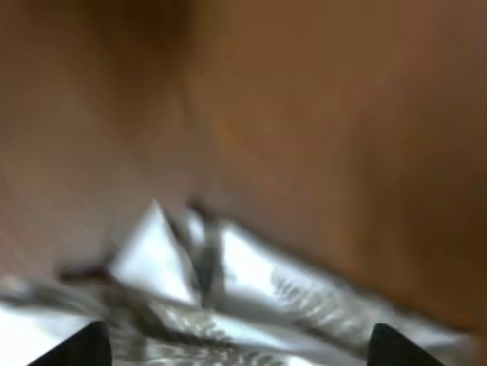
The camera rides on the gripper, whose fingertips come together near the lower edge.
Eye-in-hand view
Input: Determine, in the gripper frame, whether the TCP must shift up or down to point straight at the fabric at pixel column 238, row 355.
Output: down
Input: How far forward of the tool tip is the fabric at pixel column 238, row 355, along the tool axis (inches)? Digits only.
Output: 4.0
